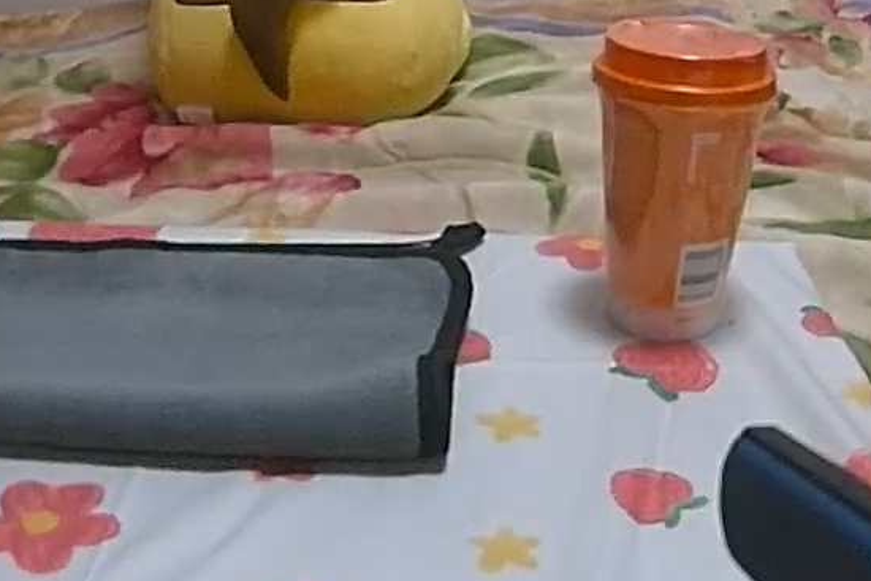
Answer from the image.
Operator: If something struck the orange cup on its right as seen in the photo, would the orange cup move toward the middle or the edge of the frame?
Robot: the middle
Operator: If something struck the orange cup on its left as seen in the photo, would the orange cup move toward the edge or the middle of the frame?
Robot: the edge
